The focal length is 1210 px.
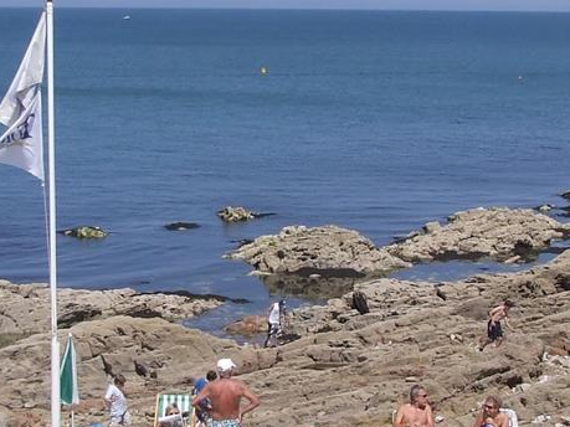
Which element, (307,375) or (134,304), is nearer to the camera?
(307,375)

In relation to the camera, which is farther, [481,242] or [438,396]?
[481,242]

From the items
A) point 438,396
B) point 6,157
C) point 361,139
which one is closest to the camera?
point 6,157

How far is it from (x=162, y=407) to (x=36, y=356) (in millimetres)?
9952

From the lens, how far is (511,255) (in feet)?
125

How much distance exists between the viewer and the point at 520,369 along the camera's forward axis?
70.0 ft

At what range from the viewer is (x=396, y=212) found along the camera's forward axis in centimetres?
4711

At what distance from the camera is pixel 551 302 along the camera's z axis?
25.8 metres

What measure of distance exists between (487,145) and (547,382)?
4901 centimetres

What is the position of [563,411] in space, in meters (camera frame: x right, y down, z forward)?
(4.57, 3.26, 19.56)

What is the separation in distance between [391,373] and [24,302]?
1269 cm

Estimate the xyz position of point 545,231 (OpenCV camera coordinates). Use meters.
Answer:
(8.80, 0.61, 40.27)

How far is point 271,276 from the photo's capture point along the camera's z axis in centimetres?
3651

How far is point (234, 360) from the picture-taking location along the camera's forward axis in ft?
76.1

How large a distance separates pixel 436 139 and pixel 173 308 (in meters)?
42.4

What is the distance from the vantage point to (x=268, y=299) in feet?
112

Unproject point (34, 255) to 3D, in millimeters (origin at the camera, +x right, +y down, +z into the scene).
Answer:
(-8143, 1362, 40300)

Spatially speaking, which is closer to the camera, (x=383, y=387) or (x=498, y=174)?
(x=383, y=387)

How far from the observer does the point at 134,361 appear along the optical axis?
2352cm

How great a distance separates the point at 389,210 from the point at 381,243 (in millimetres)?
7171

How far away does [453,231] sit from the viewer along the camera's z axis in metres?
39.9

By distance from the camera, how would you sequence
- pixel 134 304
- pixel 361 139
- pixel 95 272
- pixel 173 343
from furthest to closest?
1. pixel 361 139
2. pixel 95 272
3. pixel 134 304
4. pixel 173 343

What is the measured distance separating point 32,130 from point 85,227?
103 ft
